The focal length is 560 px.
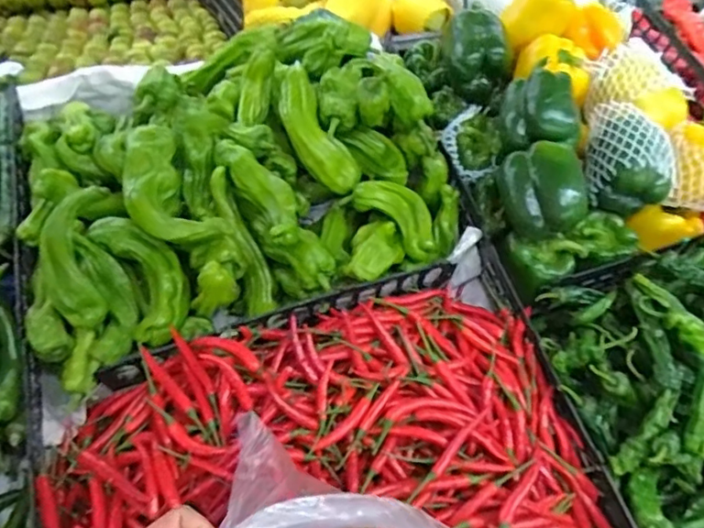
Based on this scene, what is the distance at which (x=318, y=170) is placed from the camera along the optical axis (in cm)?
66.1

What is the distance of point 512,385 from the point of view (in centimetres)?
56.7

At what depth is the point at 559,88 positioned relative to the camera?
2.107ft

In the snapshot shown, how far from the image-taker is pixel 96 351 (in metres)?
0.537

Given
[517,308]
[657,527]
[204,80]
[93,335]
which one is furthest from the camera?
[204,80]

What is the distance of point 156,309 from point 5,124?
0.355 metres

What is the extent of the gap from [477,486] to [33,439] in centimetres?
41.6

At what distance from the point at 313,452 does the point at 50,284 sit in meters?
0.319

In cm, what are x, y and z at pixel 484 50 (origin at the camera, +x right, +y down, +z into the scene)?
(17.1, -27.6, 72.2)

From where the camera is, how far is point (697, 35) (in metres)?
0.938

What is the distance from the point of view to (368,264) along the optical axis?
589 mm

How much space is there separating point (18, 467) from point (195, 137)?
0.401 meters

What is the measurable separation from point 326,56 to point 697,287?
51.1 cm

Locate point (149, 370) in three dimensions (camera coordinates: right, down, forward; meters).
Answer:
(-0.198, 0.104, 0.546)

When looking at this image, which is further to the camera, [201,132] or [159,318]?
[201,132]

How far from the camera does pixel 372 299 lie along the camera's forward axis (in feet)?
2.027

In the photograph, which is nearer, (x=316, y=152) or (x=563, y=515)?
(x=563, y=515)

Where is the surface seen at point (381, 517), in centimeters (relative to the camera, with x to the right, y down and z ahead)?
(2.0, 17.0, 37.5)

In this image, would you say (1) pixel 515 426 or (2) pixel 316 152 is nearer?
(1) pixel 515 426

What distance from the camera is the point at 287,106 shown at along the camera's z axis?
672mm

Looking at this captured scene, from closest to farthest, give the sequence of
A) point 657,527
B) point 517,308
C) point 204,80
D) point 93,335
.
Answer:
point 657,527 → point 93,335 → point 517,308 → point 204,80

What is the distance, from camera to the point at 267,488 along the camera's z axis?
41.8 centimetres

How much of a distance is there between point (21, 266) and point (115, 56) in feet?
1.669
